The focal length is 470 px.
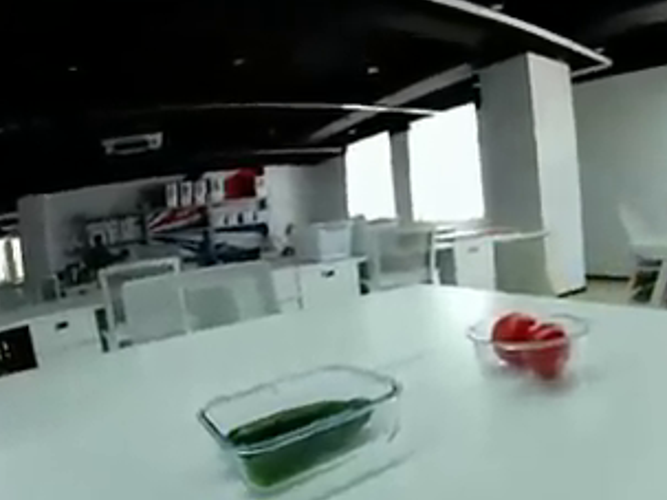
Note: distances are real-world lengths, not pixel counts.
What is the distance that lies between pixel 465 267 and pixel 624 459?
2975 mm

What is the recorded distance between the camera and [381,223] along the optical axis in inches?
119.87

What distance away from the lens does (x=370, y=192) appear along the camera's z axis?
637.3 cm

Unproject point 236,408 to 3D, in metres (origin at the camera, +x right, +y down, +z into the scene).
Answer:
(-0.109, 0.159, 0.466)

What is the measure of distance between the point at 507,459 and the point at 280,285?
89.11 inches

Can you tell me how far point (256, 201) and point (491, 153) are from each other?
11.122 ft

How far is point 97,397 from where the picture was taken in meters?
0.707

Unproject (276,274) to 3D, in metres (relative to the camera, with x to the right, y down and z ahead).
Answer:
(-0.320, 0.127, 2.577)

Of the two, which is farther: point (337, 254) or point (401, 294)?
point (337, 254)

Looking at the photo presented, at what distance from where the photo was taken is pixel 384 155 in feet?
20.469

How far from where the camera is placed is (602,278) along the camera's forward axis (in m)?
4.600

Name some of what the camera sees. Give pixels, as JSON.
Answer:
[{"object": "clear round bowl", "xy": [529, 351]}, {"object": "clear rectangular container", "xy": [302, 421]}]

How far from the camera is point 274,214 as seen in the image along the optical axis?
6.482m

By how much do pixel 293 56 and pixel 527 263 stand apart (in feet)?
10.211

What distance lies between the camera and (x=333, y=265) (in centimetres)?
277.1

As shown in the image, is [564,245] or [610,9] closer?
[610,9]

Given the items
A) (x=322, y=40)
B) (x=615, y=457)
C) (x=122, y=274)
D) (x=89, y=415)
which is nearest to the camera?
(x=615, y=457)

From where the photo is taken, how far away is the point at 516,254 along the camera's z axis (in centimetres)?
423.8
